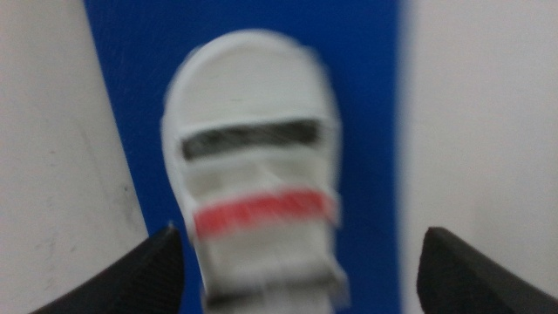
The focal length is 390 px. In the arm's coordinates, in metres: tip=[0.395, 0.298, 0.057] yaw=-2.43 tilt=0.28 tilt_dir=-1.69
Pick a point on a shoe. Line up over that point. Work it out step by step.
Shoe: pixel (253, 166)
Where the gripper would land: (285, 245)
Gap right in the image: about -0.009 m
Gap up in the image: about 0.026 m
Image right, in the arm's axes = (cos(yaw), sin(yaw)) = (cos(-2.43), sin(-2.43)) = (-0.757, -0.653)
Image up, in the arm's axes = (-sin(yaw), cos(yaw)) = (0.653, -0.757)
Move = gap right * image right + gap up * image up = -0.009 * (-0.757, -0.653) + 0.026 * (0.653, -0.757) = (0.024, -0.014) m
Target = tip + move = (0.395, 0.298) + (0.024, -0.014) = (0.419, 0.284) m
Distance to move = sqrt(0.024^2 + (-0.014)^2) = 0.028 m
Lined up before moving (within 0.02 m)? 0.028 >= 0.02, so no
